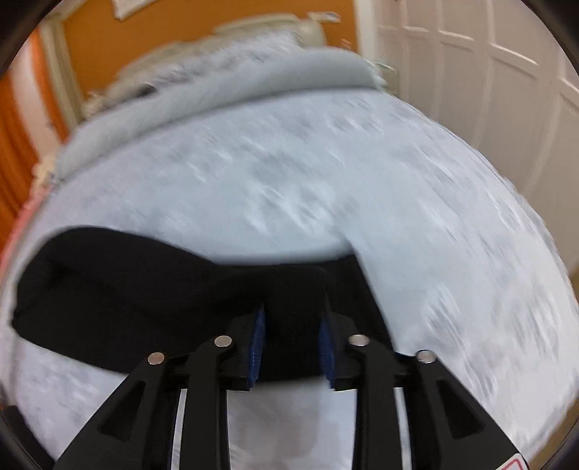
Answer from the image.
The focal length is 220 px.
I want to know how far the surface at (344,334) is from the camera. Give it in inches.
The surface at (344,334) lies at roughly 3.2 inches from the camera.

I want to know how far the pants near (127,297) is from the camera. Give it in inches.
The pants near (127,297) lies at roughly 7.7 inches from the camera.

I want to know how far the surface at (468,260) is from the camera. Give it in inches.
The surface at (468,260) lies at roughly 7.7 inches from the camera.

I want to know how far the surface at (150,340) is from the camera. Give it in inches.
The surface at (150,340) lies at roughly 6.9 inches from the camera.

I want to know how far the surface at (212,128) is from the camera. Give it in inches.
The surface at (212,128) lies at roughly 21.4 inches from the camera.

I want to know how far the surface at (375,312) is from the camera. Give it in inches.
The surface at (375,312) lies at roughly 6.8 inches from the camera.

